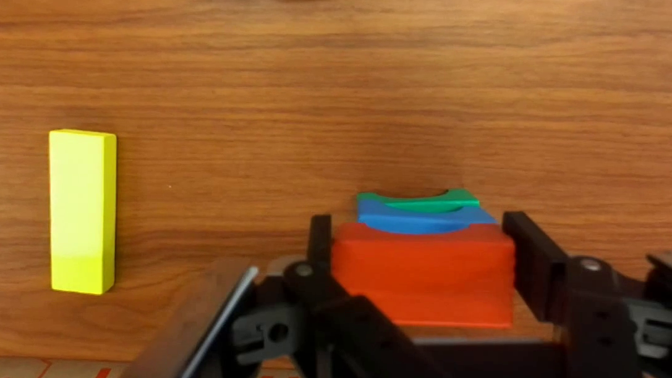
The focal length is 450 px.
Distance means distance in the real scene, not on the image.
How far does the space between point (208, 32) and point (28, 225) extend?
159mm

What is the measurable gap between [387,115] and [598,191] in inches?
5.00

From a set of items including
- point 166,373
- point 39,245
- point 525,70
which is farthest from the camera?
point 39,245

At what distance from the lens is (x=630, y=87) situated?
24.1 cm

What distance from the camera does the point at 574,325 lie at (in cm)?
9.1

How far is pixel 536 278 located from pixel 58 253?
24.6cm

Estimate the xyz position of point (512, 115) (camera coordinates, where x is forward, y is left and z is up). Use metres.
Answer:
(0.247, -0.097, 0.040)

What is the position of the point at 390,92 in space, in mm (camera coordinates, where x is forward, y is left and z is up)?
(248, -30, 53)

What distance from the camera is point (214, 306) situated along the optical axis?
10.5 cm

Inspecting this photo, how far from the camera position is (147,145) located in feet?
0.855

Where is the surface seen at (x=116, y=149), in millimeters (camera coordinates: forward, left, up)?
(262, 125, 22)

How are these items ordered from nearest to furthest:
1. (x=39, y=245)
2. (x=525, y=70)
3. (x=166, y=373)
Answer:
(x=166, y=373)
(x=525, y=70)
(x=39, y=245)

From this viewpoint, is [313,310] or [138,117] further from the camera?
[138,117]

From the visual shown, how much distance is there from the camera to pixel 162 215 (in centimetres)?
26.9

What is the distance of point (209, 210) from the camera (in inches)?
10.49

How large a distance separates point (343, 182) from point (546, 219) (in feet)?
0.390

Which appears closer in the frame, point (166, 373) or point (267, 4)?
point (166, 373)

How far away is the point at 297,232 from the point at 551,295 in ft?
0.529

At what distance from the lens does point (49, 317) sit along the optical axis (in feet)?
0.939

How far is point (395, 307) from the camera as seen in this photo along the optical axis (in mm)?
156

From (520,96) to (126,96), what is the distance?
217mm

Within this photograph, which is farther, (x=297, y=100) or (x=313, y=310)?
(x=297, y=100)

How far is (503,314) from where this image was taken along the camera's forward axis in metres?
0.153
